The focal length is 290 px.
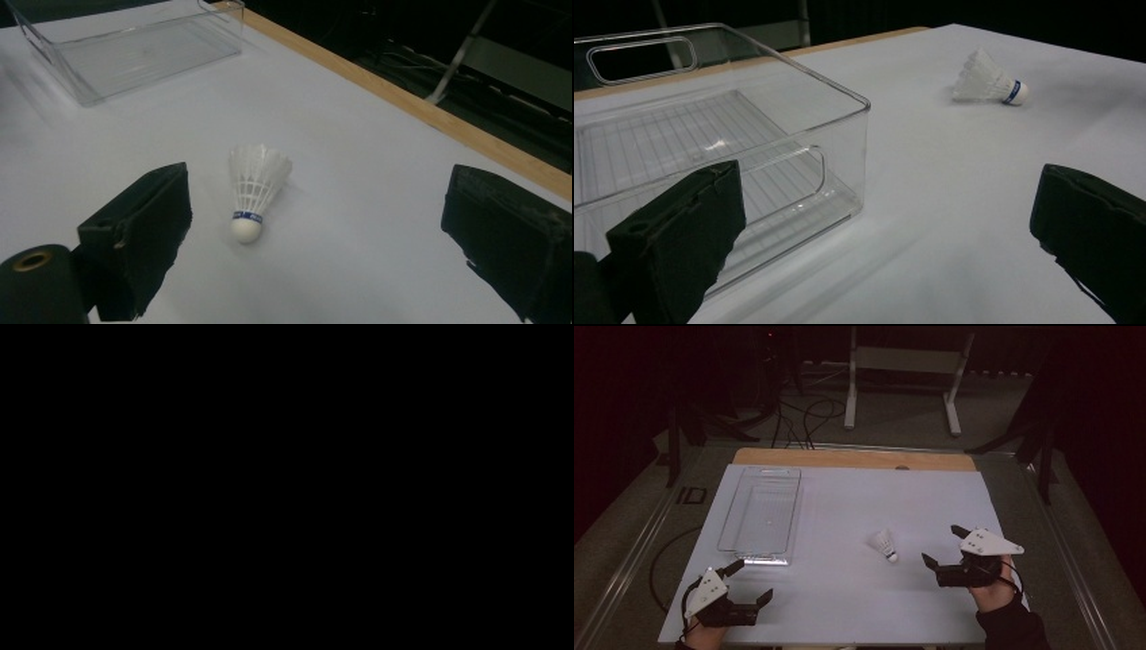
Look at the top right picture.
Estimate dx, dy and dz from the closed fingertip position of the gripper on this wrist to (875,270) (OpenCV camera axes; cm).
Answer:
(-0.1, 5.4, 5.2)

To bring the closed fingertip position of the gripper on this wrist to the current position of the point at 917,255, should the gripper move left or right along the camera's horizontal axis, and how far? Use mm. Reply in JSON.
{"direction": "right", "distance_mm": 24}

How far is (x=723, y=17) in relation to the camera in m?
1.633

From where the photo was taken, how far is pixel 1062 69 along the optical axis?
0.446 meters

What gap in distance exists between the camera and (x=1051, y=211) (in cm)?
8.0

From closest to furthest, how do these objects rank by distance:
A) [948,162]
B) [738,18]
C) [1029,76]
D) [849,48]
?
[948,162] → [1029,76] → [849,48] → [738,18]

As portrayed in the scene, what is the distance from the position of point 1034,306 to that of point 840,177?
4.86 inches

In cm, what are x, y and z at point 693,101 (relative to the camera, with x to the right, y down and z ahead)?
(-19.0, -6.9, 33.2)

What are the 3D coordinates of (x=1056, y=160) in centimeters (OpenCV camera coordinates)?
(17.3, -0.2, 25.6)

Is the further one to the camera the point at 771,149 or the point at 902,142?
the point at 902,142

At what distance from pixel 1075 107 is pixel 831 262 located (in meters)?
0.344

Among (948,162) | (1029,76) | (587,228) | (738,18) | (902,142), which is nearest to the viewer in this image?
(587,228)

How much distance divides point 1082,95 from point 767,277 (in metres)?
0.423

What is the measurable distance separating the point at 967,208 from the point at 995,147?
3.62 inches

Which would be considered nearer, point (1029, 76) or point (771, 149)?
point (771, 149)

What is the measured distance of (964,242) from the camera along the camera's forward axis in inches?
7.20

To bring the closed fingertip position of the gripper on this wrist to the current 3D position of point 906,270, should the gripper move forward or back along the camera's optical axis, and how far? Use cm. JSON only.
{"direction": "forward", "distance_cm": 5.3}

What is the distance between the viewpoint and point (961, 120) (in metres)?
0.307

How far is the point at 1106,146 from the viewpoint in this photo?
275mm

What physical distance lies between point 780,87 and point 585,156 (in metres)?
0.176

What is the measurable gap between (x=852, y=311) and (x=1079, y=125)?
1.007ft

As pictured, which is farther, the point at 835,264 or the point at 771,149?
the point at 835,264

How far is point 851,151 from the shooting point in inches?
6.35

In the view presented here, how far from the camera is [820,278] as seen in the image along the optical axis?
0.528 ft

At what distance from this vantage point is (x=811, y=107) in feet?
0.693

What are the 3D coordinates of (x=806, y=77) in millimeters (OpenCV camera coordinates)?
(-37, -58, 201)

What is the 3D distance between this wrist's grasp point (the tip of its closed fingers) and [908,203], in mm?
101
